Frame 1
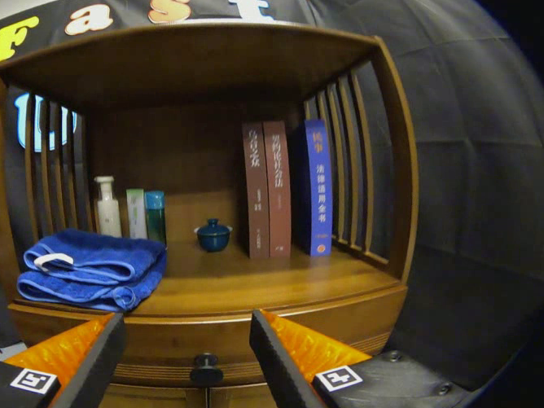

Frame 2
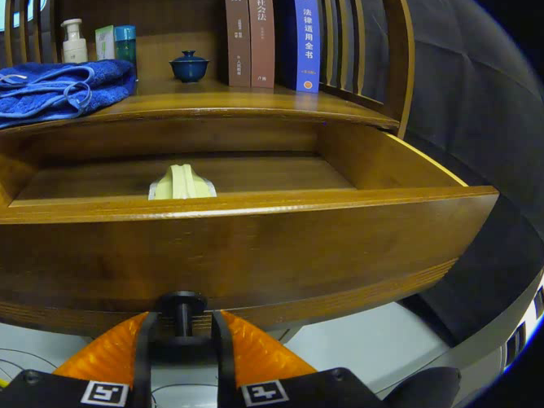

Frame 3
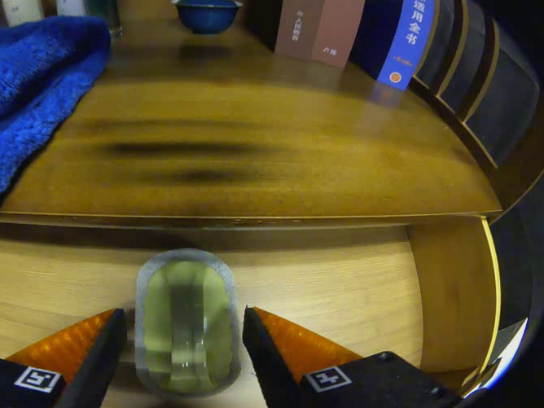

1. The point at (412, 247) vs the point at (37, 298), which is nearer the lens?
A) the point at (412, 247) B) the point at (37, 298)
B)
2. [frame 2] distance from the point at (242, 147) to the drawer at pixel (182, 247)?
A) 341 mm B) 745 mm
A)
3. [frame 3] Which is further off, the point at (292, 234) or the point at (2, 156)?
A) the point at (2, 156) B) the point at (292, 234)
B)
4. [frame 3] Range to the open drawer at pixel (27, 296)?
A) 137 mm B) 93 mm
A)
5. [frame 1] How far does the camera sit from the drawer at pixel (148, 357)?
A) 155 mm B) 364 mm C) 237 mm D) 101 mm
C)
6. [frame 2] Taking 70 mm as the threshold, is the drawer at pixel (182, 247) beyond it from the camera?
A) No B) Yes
B)
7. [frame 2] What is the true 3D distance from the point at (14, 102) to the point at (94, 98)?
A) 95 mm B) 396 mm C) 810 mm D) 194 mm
A)
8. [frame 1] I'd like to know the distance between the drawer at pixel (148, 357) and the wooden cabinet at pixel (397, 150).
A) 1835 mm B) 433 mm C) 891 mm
B)
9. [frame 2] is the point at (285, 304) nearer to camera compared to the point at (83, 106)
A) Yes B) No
A)
